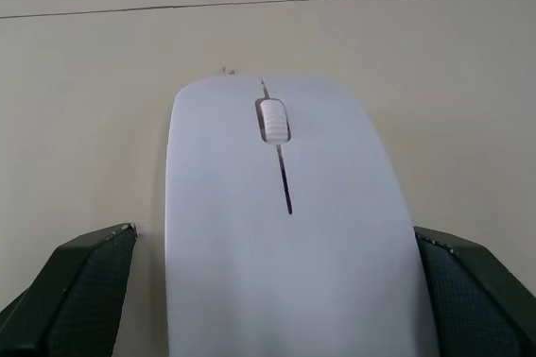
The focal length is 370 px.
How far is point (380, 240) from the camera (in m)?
0.084
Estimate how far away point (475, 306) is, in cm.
6.7
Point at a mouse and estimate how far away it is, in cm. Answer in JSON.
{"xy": [302, 328], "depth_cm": 7.6}
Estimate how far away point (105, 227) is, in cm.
10.2
